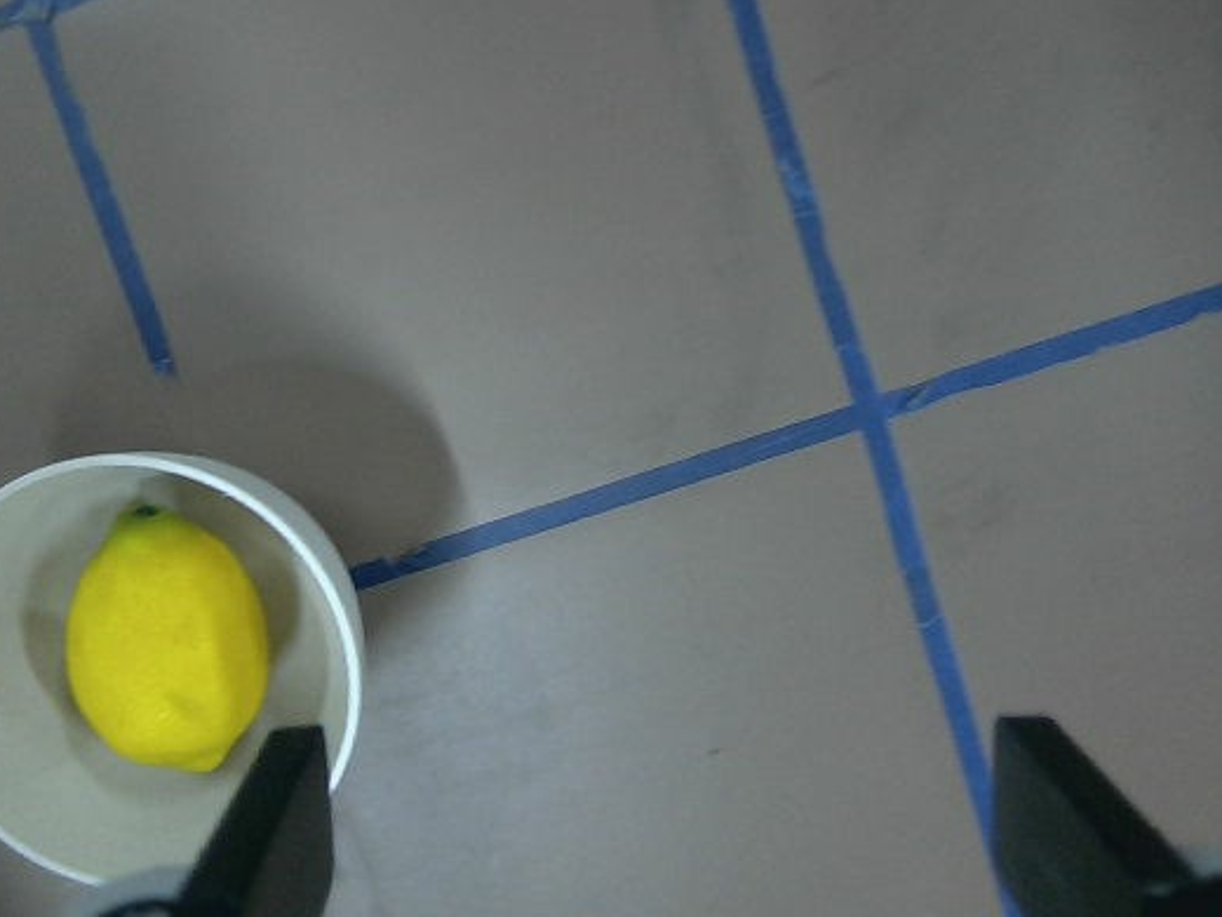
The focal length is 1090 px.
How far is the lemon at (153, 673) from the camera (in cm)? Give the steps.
Actual span: about 7.8 cm
Endpoints: (115, 750), (220, 542)
Span in the image = sqrt((220 - 115)^2 + (750 - 542)^2) = 233 px
Distance = focal length * actual span / span in the image = 1090 * 7.8 / 233 = 36.5 cm
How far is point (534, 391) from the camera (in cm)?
41.0
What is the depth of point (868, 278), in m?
0.398
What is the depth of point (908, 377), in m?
0.403
